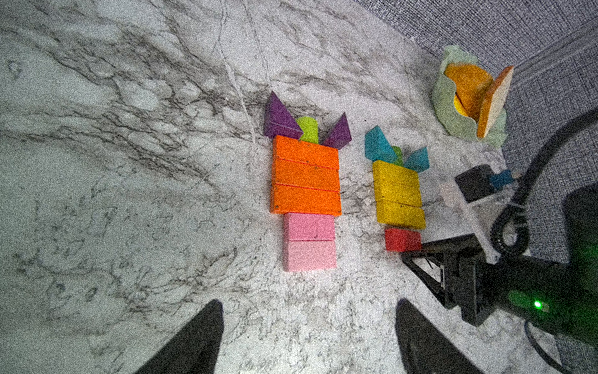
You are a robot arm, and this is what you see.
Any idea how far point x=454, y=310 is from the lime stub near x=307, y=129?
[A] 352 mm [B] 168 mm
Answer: A
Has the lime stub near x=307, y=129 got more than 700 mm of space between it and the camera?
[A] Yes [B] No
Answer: B
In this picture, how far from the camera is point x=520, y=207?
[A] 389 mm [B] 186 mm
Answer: B
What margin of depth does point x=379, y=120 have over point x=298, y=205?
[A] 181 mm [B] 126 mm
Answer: B
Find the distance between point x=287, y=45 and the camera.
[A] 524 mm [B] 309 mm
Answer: B
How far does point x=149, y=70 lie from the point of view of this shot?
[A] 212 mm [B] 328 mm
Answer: A
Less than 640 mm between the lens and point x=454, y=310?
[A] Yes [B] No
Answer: A
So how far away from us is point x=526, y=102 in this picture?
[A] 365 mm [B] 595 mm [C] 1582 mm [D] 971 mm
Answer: B
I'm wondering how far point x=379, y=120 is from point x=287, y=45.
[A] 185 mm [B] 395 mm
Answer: A
